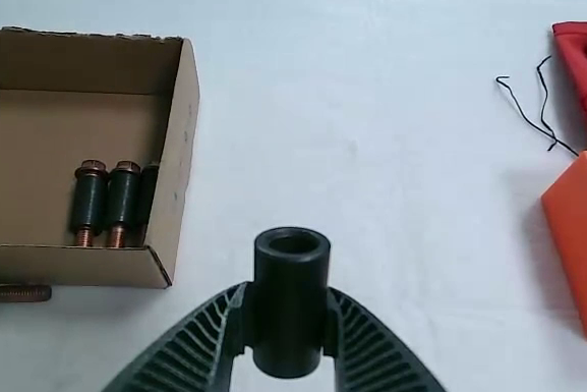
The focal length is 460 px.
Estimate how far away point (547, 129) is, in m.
0.356
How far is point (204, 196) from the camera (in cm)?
30.4
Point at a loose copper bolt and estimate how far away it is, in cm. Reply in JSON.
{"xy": [9, 291], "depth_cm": 25.7}
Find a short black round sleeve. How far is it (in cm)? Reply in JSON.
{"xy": [291, 294], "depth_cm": 12.2}
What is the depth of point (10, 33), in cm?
29.0
